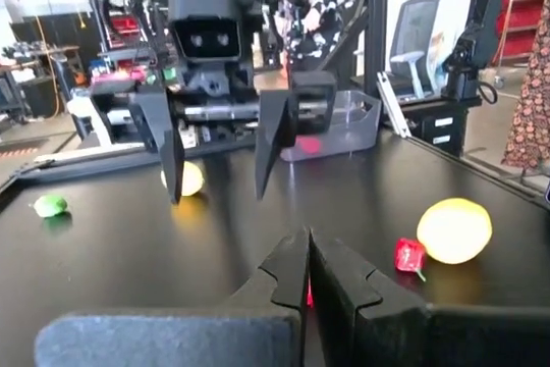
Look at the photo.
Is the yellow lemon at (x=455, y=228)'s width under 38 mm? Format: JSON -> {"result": false}
